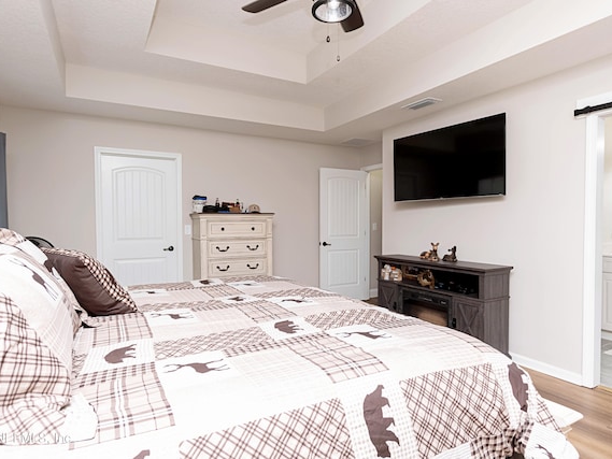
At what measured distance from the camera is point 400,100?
3468 millimetres

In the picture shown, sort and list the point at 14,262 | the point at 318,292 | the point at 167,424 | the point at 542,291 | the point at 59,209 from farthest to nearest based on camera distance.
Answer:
1. the point at 59,209
2. the point at 542,291
3. the point at 318,292
4. the point at 14,262
5. the point at 167,424

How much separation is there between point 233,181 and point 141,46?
1.96m

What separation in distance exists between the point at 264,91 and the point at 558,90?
104 inches

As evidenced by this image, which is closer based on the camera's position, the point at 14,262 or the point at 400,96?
the point at 14,262

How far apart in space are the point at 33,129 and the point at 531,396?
4.45 metres

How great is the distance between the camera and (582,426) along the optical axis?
7.15ft

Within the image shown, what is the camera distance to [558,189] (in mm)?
2897

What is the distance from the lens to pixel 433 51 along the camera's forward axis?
10.1ft

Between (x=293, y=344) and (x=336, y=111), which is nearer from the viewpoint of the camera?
(x=293, y=344)

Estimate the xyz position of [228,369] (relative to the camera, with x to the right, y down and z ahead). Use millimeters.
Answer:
(-225, 405, 1078)

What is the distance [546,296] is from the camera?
300 cm

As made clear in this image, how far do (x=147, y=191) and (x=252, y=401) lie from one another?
12.2 ft

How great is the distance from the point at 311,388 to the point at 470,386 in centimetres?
55

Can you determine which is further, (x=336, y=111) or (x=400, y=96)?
(x=336, y=111)

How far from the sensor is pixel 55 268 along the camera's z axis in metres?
1.60

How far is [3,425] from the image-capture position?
0.75m

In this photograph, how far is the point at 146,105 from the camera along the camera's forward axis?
356cm

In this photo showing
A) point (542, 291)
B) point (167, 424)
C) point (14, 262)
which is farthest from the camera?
point (542, 291)

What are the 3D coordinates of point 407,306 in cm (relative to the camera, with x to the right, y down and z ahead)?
(102, 78, 381)

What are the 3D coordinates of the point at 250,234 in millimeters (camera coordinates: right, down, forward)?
(-637, 60, 4228)

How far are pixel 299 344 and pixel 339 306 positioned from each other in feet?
1.96

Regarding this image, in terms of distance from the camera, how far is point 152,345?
128 centimetres
